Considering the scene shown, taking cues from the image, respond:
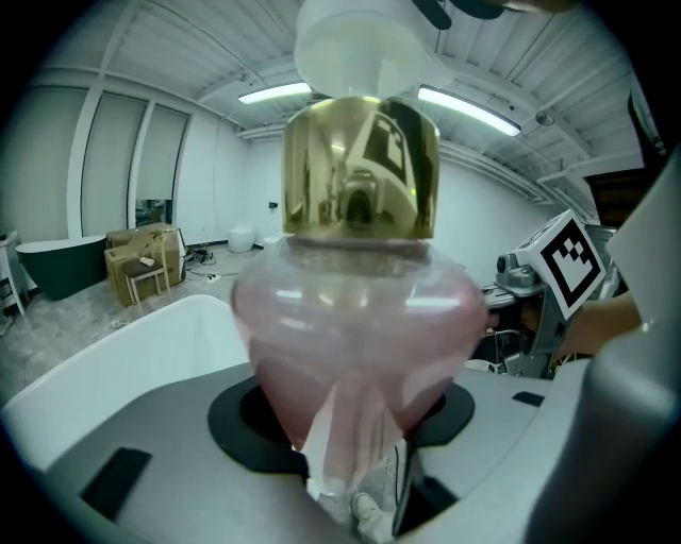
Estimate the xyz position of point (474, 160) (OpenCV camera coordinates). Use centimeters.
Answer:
(214.4, -180.7, 183.9)

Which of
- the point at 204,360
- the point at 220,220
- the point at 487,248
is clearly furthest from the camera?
the point at 220,220

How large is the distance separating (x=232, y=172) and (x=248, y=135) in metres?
0.90

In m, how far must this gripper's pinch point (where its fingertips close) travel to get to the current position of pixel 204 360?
0.83

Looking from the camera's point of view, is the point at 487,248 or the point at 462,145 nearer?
the point at 462,145

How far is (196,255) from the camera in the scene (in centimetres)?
215.9

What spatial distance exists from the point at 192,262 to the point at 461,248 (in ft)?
15.28

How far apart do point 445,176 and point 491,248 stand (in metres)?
1.61

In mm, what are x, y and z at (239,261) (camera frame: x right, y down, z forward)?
(-1780, -192, 2578)

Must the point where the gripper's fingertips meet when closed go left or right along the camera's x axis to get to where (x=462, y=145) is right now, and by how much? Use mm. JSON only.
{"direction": "right", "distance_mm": 1986}

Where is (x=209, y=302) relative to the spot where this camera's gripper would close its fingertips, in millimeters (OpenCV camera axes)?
(-581, 76, 473)

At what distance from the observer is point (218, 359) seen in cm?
55.2

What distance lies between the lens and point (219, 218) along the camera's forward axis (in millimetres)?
3053

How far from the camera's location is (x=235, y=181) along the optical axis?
3074 millimetres

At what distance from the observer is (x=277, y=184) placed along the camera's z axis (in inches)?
121.67

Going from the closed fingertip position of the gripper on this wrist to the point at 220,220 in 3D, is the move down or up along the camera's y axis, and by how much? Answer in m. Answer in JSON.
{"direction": "up", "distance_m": 1.253}

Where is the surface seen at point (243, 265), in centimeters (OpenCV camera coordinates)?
(-165.4, -13.0, 249.1)

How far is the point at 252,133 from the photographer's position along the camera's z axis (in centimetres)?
248.2

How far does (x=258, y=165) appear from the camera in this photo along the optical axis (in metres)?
3.06

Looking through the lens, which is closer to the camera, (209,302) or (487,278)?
(209,302)

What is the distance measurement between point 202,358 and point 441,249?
11.046ft

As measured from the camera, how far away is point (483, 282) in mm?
2614

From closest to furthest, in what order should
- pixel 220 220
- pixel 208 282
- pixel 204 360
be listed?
pixel 204 360
pixel 208 282
pixel 220 220

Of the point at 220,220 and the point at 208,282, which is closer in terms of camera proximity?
the point at 208,282

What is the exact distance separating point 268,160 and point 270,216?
127.2 cm

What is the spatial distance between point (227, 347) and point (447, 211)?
3.36m

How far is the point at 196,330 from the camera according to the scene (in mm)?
542
